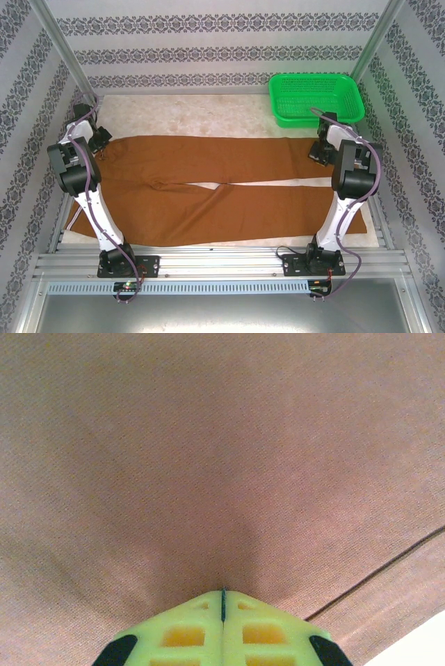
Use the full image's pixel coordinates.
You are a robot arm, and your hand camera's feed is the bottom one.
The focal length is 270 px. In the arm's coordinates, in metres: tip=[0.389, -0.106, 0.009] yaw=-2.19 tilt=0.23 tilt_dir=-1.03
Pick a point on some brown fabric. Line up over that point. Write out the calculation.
Brown fabric: at (208, 458)
Going straight down, the gripper lands at: (223, 600)
Gap right in the image ≈ -0.005 m
Gap up in the image ≈ 0.050 m
Image right, in the arm's axes = (cos(yaw), sin(yaw)) = (cos(-2.19), sin(-2.19)) = (-0.580, -0.814)
Image up, in the arm's axes = (-sin(yaw), cos(yaw)) = (0.814, -0.580)
Move = gap right × image right + gap up × image up = -0.005 × (-0.580, -0.814) + 0.050 × (0.814, -0.580) = (0.044, -0.025) m
Goal = tip + move = (0.389, -0.106) + (0.044, -0.025) = (0.433, -0.131) m
Distance to move = √(0.044² + (-0.025)²) = 0.051 m
Lined up already (within 0.02 m)? 0.051 ≥ 0.02, so no
